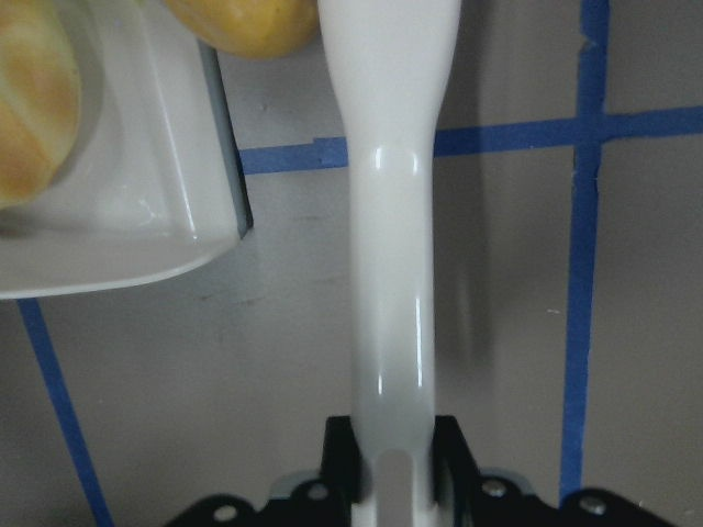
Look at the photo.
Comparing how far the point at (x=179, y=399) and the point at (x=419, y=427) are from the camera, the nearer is the point at (x=419, y=427).
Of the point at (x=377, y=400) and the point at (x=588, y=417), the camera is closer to the point at (x=377, y=400).
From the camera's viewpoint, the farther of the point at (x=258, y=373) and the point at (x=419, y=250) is the point at (x=258, y=373).
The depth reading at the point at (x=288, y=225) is 20.6 centimetres.
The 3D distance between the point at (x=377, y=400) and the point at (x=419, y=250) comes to 4.3 centimetres.
